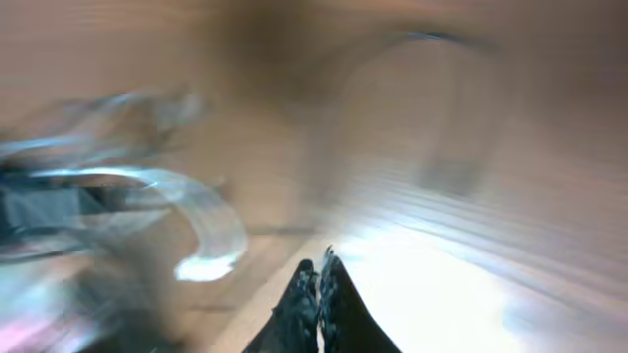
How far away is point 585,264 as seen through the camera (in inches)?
7.23

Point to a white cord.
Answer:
[201, 221]

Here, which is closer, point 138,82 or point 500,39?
point 500,39

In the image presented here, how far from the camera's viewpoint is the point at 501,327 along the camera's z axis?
0.206 meters

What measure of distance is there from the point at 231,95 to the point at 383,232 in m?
0.200

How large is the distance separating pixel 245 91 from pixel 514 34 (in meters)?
0.222

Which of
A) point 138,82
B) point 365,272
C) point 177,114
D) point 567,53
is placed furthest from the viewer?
point 138,82

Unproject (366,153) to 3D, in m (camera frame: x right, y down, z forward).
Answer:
(0.043, -0.017, 0.250)

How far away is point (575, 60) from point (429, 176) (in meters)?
0.106

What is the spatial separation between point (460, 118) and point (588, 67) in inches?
2.77

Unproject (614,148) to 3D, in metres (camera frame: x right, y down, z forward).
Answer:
(0.168, -0.015, 0.175)

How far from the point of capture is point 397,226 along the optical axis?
0.785 feet

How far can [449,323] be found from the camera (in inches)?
8.78

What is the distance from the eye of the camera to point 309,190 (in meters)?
0.278

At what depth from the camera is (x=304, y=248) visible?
11.14 inches

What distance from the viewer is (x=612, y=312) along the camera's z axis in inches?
7.03

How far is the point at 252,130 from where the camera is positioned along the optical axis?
30.9cm

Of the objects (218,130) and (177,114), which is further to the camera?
(177,114)
